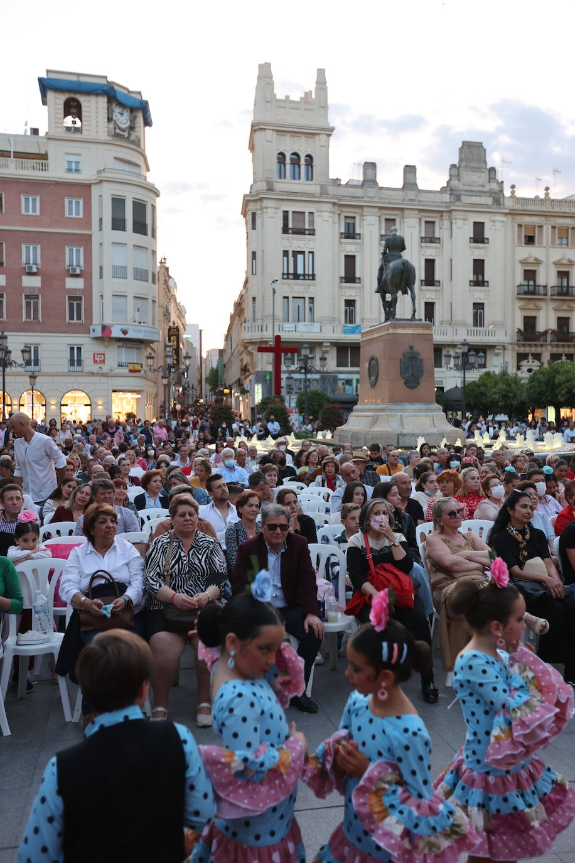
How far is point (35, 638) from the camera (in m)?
4.80
